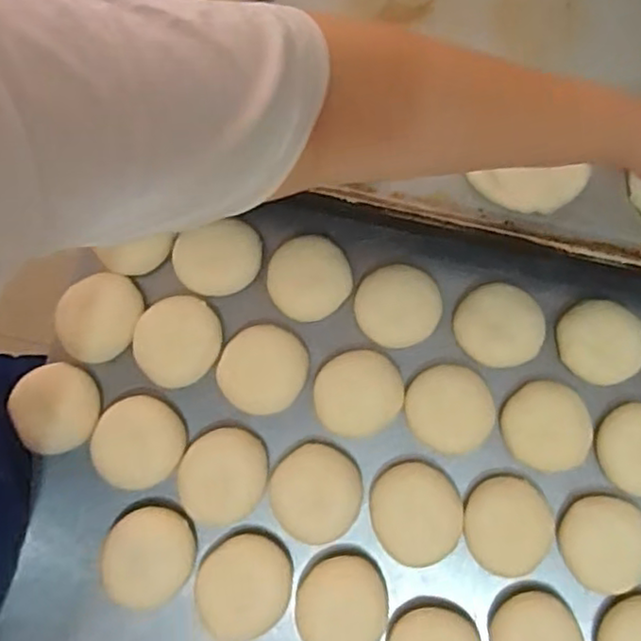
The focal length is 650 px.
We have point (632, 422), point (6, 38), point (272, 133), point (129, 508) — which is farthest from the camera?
point (129, 508)

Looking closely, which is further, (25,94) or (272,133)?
(272,133)

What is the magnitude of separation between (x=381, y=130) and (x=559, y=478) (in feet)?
1.03

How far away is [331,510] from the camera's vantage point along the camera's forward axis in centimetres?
49.9

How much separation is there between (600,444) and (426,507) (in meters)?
0.14

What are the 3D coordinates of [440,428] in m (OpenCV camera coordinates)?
(0.094, 0.081, 0.509)

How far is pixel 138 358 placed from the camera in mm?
531

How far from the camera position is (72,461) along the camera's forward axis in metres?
0.54

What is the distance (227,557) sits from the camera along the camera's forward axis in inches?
20.26

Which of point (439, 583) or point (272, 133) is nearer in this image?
point (272, 133)

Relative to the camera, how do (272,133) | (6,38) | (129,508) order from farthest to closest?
(129,508) → (272,133) → (6,38)

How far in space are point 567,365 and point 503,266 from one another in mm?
93

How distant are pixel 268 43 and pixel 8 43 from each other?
10.6 cm

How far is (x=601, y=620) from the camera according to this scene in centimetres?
48.6

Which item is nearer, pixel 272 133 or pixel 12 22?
pixel 12 22

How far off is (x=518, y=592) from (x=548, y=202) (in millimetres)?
290

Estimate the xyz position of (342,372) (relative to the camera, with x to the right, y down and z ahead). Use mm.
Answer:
(19, 39, 518)

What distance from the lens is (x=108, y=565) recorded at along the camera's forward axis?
20.72 inches

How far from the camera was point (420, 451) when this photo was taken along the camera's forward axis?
515 millimetres

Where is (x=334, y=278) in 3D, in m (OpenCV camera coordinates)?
(0.013, -0.034, 0.517)

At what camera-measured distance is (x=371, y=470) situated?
52.2 centimetres

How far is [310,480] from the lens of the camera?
50.7 cm

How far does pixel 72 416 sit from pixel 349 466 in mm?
213
